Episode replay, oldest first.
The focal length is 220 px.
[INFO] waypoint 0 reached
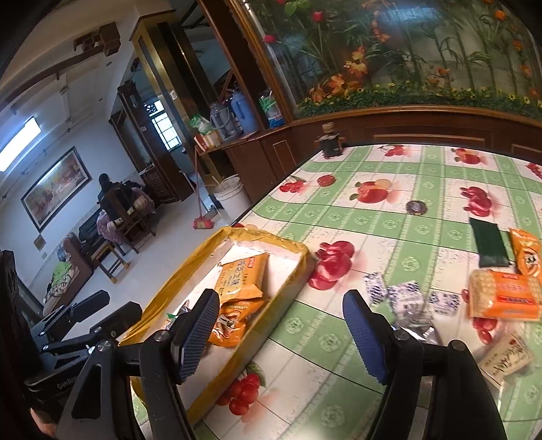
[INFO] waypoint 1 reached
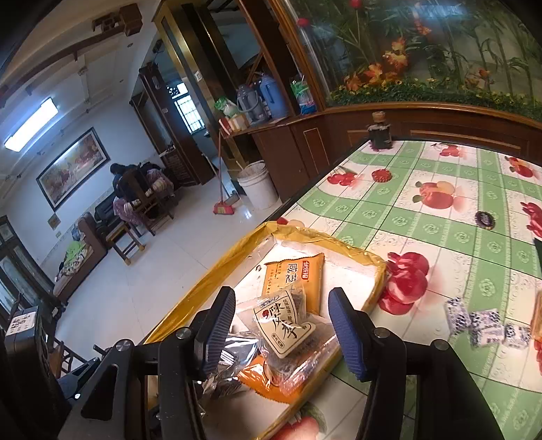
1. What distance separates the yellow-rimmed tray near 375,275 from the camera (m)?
0.185m
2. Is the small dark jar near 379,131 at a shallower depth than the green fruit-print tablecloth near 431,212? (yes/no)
No
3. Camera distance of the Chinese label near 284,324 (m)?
0.161m
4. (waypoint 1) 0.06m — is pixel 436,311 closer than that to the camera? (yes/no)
No
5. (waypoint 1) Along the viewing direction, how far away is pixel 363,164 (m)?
0.441m
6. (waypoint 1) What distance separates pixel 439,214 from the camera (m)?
0.242m
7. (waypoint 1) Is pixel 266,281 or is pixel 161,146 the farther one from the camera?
Pixel 161,146
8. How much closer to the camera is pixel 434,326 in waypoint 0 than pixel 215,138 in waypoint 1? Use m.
2.016m
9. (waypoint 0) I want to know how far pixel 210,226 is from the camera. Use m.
2.261m
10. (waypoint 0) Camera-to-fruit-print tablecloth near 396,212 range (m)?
0.299m
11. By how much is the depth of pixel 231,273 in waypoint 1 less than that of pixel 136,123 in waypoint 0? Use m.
2.571m
